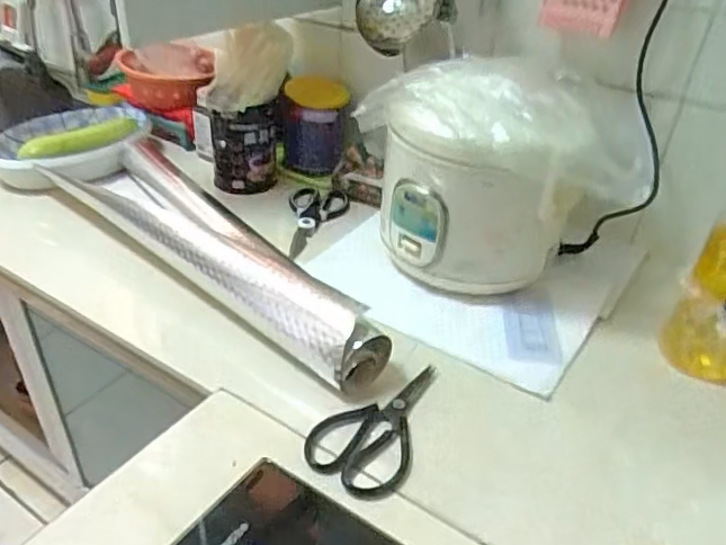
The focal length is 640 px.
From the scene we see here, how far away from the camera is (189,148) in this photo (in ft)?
3.613

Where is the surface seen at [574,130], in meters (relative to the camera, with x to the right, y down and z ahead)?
(0.227, -0.152, 0.712)

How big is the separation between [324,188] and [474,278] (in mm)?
338

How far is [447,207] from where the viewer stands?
726 mm

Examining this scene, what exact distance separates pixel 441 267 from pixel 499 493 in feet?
0.956

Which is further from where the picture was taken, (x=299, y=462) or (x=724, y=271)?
(x=724, y=271)

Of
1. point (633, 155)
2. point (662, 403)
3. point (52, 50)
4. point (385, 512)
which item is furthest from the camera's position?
point (52, 50)

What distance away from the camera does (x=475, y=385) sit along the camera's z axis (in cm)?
66.9

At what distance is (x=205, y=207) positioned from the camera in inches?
34.01

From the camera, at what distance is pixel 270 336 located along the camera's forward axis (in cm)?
68.1

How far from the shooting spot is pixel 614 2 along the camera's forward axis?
30.65 inches

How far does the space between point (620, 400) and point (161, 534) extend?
46.9cm

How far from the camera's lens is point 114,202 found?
816 mm

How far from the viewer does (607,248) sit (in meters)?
0.876

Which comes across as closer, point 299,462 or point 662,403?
point 299,462

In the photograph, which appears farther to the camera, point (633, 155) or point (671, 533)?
point (633, 155)

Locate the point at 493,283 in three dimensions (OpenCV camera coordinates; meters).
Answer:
(0.156, 0.014, 0.778)

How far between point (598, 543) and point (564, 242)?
16.91 inches

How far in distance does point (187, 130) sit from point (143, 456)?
0.680 m

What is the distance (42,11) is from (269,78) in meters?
0.730

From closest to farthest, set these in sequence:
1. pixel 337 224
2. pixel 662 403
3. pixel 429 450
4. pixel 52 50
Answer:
pixel 429 450
pixel 662 403
pixel 337 224
pixel 52 50

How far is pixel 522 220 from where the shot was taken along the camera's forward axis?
0.723 m

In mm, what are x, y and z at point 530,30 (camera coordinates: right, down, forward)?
(206, -297, 821)
